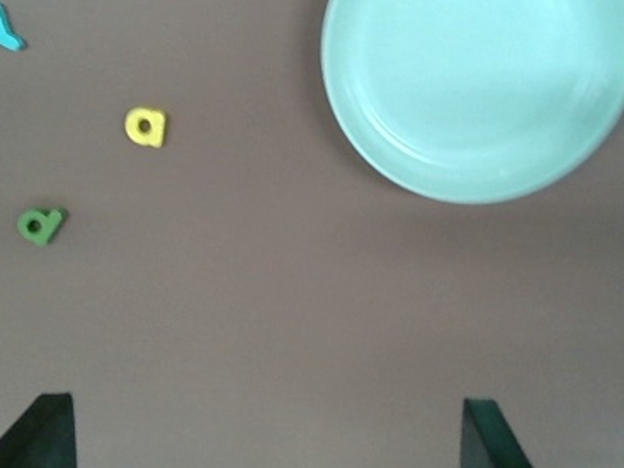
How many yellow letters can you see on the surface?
There is one yellow letter.
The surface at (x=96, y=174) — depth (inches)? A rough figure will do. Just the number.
18
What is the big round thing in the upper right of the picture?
It is a pale turquoise plate.
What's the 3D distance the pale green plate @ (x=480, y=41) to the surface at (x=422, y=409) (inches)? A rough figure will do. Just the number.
11
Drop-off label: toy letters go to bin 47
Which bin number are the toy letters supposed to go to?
The toy letters go to bin 47.
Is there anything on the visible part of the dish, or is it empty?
It looks empty.
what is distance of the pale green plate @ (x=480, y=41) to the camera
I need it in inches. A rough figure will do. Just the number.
17
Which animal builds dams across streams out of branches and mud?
A beaver
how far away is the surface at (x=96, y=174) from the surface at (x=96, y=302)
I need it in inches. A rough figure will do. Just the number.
4
